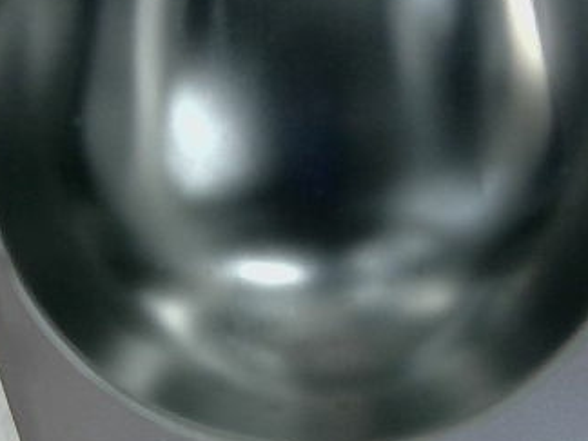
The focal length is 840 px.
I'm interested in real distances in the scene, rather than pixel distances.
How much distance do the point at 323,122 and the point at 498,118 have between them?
0.98 inches

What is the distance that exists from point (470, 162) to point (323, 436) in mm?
44

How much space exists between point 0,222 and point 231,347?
0.04 m

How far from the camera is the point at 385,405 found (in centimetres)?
11.3

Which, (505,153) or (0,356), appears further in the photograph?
(0,356)

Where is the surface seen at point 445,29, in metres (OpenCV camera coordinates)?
(0.023, -0.028, 0.129)

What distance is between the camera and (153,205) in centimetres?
11.5

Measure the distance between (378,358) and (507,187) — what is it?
3.1 cm

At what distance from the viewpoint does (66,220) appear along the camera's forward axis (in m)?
0.11

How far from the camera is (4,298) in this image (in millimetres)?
348

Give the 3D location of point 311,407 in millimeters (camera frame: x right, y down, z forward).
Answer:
(2, 25, 112)

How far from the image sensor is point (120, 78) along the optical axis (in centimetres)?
11.8

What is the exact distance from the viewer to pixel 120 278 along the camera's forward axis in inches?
4.46

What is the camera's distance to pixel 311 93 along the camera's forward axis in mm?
124

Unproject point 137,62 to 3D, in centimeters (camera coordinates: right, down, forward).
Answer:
(-2.2, -2.2, 11.8)

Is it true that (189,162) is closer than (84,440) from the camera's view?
Yes

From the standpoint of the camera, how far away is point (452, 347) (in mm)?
115

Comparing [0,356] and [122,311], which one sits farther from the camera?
[0,356]

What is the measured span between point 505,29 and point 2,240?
0.260 feet

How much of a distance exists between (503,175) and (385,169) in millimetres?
16

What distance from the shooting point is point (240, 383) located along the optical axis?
11.2 centimetres
